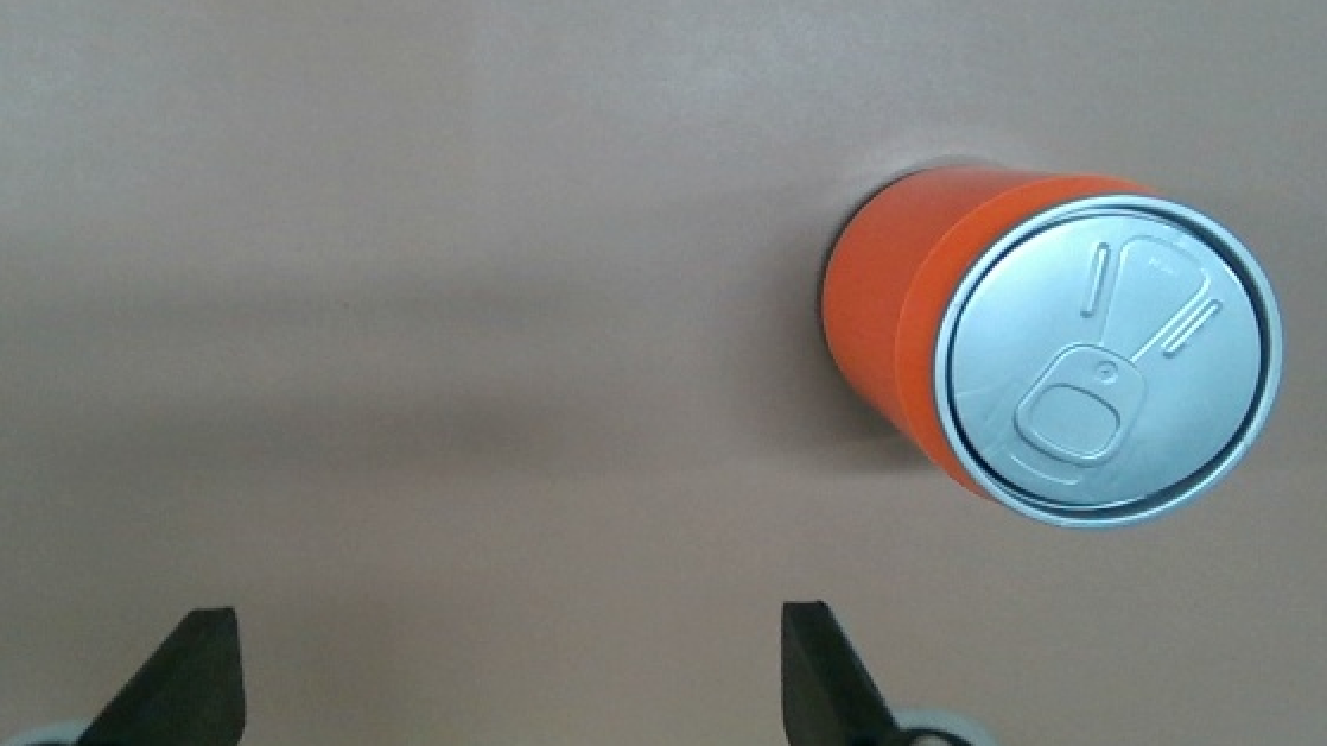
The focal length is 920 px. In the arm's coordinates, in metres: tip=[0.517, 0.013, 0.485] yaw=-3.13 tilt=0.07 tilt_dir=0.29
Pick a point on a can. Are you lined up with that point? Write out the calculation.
Can: at (1071, 338)
Going straight down, the gripper lands at: (598, 274)
Gap right in the image ≈ 0.233 m
Gap up in the image ≈ -0.007 m
Image right, in the arm's axes = (cos(yaw), sin(yaw)) = (cos(-3.13), sin(-3.13)) = (-1.000, -0.012)
Image up, in the arm's axes = (-sin(yaw), cos(yaw)) = (0.012, -1.000)
Move = gap right × image right + gap up × image up = 0.233 × (-1.000, -0.012) + (-0.007) × (0.012, -1.000) = (-0.233, 0.004) m
Goal = tip + move = (0.517, 0.013) + (-0.233, 0.004) = (0.284, 0.017) m
Length of the move = √((-0.233)² + 0.004²) = 0.233 m
Lined up (within 0.02 m)? 0.233 ≥ 0.02, so no
